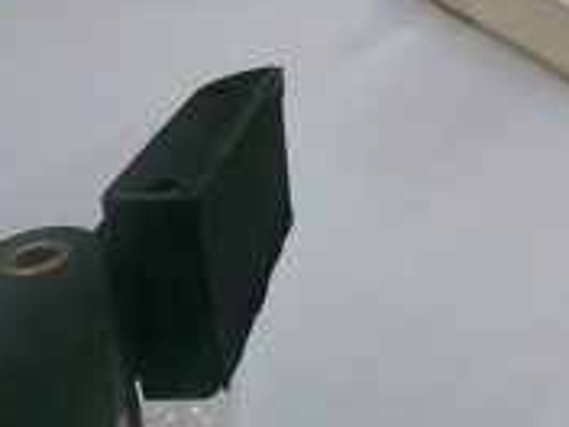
Estimate the distance that separates the spot at 295,402 and the spot at 457,215. Measure in inches. A rough figure will do. -> 5
Order the spot at 295,402 and the spot at 166,273 by distance to the camera: which is closest? -> spot at 166,273
The spot at 554,1 nearer to the lens than the spot at 8,30? Write 1 for yes and 0 for no. -> 1
Does the spot at 1,179 appear closer to the camera than the spot at 538,412 in this picture? Write 1 for yes and 0 for no. -> 0
How far back from the lens is the spot at 457,215 (inches)? A rough figure will do. -> 13
